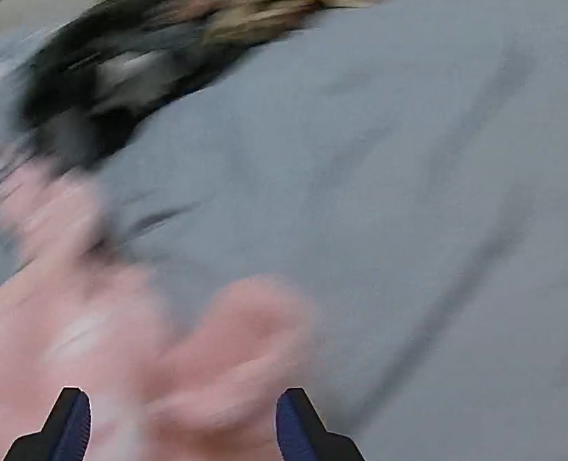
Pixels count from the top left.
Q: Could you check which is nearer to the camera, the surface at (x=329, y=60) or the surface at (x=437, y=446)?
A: The surface at (x=437, y=446)
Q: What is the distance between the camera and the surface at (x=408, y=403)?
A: 17.7 cm
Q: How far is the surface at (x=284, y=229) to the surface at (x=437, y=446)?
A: 18.5 cm
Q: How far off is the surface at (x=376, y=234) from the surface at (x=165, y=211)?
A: 21.7 cm
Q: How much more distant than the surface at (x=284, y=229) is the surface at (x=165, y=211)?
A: 8.9 cm
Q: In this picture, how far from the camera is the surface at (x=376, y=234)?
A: 25.9 cm
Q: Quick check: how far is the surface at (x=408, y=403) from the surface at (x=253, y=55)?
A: 49.0 cm
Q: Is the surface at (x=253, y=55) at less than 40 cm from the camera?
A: No
